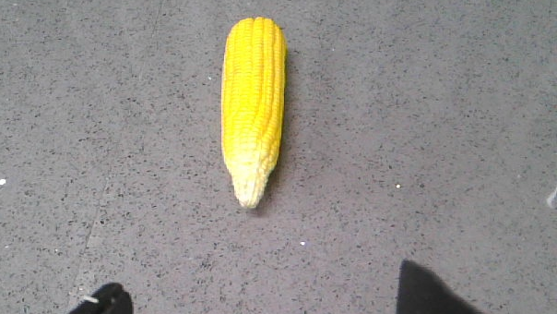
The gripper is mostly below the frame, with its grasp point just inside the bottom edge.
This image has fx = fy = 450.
(1) By how much, and which way, is the corn off to the side of the gripper?
Solution: left 0.9 cm
(2) For alignment with the corn, how much vertical motion in the tool frame does the gripper need?
[A] down 2.1 cm [B] up 2.1 cm
Solution: B
(3) Report the distance the corn lies ahead of the fingertips along the gripper's heading.
[A] 24.3 cm [B] 12.2 cm
Solution: A
